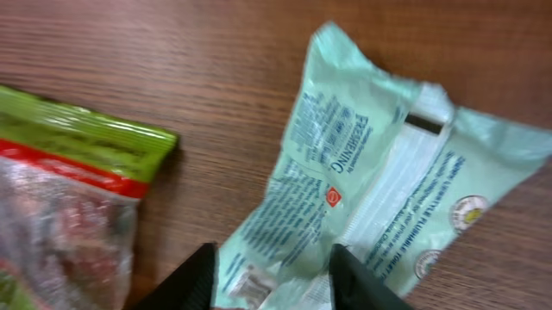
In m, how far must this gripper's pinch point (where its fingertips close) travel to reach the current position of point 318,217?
0.024

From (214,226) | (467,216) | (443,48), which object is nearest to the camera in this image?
(467,216)

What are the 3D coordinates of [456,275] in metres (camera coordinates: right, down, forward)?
(0.078, 0.052, 0.118)

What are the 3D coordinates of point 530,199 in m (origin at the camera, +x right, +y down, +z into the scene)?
(0.100, 0.018, 0.108)

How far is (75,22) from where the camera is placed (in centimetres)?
14.0

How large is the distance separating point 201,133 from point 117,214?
2.06 inches

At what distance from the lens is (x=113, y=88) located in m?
0.140

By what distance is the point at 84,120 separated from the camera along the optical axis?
14.0 cm

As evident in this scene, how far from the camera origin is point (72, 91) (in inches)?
5.74

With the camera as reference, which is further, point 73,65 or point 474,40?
point 73,65

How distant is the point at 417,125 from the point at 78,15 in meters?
0.163

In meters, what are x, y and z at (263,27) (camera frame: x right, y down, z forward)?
(-0.004, -0.055, 0.120)

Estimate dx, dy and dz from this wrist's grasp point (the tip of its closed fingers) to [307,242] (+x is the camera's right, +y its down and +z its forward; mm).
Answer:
(13, -1, 14)

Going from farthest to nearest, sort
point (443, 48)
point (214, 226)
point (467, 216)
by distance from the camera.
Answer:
point (214, 226), point (443, 48), point (467, 216)

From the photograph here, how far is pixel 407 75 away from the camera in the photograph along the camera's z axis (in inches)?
4.37

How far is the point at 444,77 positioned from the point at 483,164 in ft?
0.128

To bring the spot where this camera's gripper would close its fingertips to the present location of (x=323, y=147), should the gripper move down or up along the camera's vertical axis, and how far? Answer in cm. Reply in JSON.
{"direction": "up", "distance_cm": 3.7}

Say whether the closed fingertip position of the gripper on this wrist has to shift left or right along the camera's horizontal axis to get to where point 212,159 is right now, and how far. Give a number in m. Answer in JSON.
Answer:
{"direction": "left", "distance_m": 0.029}

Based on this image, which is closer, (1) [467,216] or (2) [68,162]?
(1) [467,216]

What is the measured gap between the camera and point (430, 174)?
89mm

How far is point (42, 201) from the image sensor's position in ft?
0.406

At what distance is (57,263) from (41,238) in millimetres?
13

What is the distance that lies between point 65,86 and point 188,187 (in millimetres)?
85

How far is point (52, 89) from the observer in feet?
0.487

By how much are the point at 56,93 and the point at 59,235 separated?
7.5 centimetres

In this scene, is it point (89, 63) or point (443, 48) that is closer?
point (443, 48)

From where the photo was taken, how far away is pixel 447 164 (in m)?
0.088
